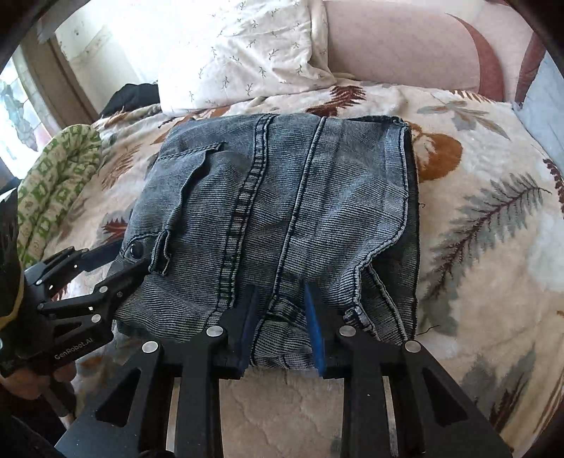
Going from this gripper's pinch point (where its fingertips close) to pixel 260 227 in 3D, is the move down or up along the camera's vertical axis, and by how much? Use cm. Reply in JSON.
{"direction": "up", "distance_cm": 4.0}

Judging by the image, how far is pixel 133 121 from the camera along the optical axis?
44.3 cm

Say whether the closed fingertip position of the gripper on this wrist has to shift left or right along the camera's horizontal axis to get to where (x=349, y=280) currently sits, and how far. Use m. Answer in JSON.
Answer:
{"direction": "right", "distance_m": 0.031}

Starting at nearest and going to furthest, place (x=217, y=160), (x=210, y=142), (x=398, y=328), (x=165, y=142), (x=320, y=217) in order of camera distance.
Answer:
(x=398, y=328)
(x=320, y=217)
(x=217, y=160)
(x=210, y=142)
(x=165, y=142)

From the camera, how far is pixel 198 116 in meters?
0.36

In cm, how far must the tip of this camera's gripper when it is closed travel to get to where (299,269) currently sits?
2.8

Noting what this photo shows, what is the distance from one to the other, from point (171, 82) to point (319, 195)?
0.46 metres

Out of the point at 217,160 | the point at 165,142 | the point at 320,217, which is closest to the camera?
the point at 320,217

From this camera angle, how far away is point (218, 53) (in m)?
0.28

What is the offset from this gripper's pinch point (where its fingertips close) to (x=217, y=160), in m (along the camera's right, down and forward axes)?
(-0.047, -0.090, 0.016)

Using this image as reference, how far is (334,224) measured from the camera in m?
0.11

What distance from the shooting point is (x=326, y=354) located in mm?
66

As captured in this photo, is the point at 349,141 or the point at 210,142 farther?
the point at 210,142

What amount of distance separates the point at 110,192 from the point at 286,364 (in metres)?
0.38

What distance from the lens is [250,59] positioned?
28.0 cm

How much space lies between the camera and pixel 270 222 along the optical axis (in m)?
0.12

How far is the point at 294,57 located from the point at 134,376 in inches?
15.87

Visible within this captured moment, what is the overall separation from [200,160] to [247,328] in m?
0.12

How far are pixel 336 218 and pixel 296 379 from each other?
0.302 ft

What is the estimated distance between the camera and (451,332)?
0.09m

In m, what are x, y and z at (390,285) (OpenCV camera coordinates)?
(0.059, 0.027, 0.105)

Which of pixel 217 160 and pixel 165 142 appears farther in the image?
pixel 165 142

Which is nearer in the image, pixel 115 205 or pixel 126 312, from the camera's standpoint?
pixel 126 312

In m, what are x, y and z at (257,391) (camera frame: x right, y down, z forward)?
(-0.013, 0.090, 0.100)

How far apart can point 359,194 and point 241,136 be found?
10.1 centimetres

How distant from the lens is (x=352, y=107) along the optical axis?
0.778 feet

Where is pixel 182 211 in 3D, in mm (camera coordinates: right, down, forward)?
(-65, -15, 132)
